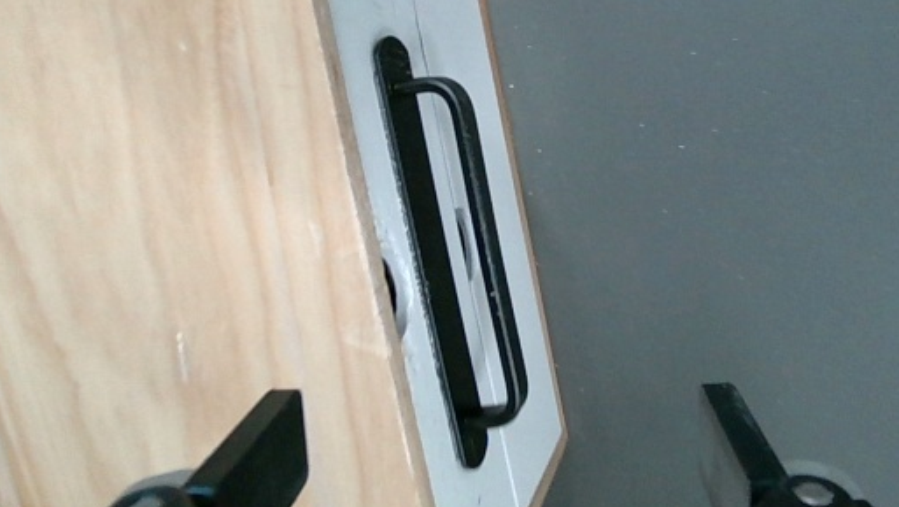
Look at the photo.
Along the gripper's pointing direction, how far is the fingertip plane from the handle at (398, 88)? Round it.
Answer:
14 cm.
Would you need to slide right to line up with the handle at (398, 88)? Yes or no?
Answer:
No.
